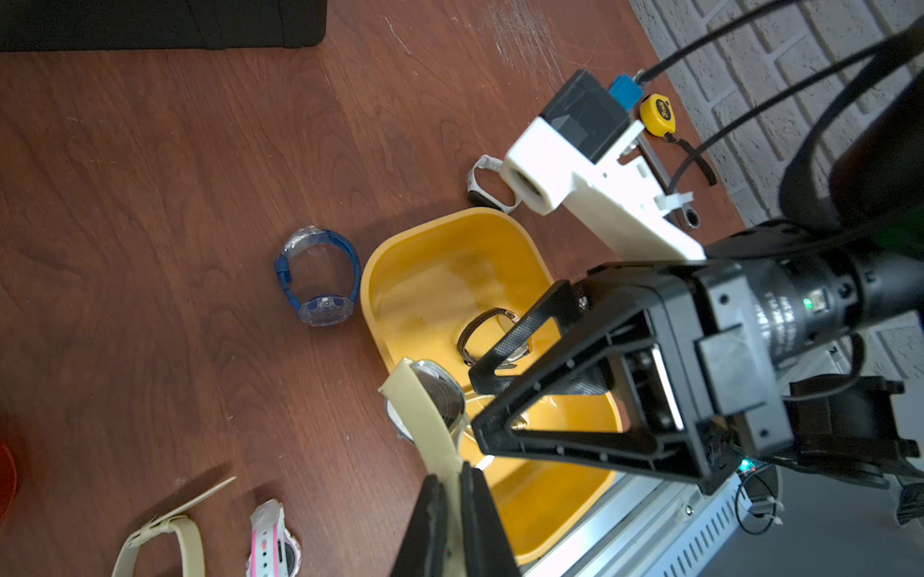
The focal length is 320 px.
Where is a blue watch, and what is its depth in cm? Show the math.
Pixel: (328, 309)
Opposite edges: (299, 230), (343, 320)
Size in pixels = sqrt((343 - 299)**2 + (320 - 230)**2) = 100 px
Actual size ~ 8.0 cm
Distance = focal length * actual size / size in pixels = 320 * 8.0 / 100 = 25.6 cm
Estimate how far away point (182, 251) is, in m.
0.26
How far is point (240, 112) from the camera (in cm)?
30.0
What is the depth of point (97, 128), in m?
0.26
